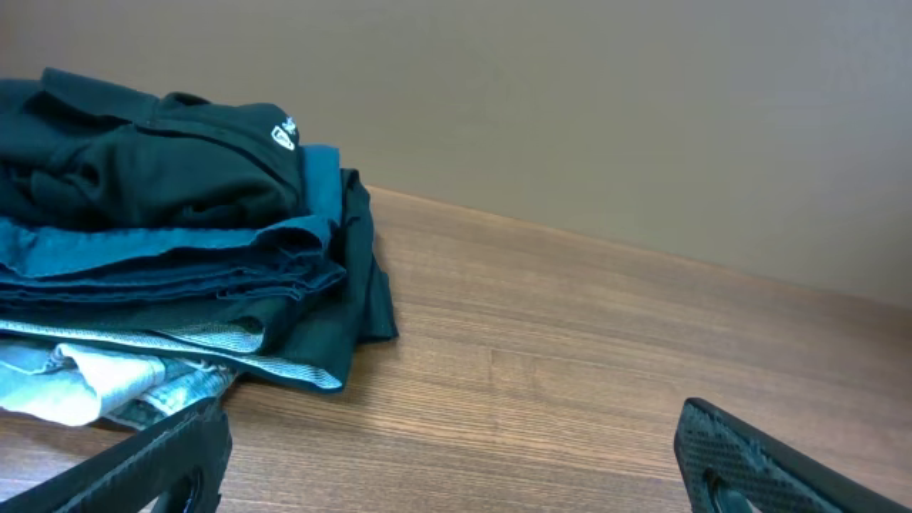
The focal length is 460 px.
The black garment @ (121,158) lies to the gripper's left.
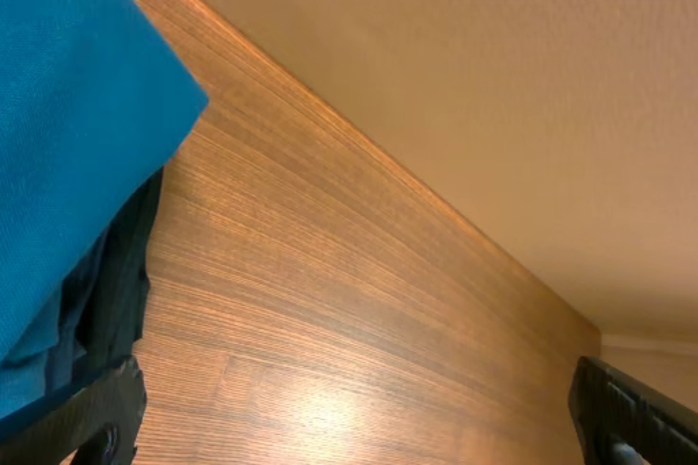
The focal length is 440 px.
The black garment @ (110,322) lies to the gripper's left.
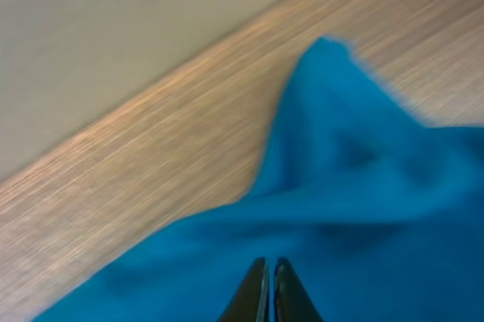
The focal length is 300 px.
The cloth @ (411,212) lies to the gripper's right.
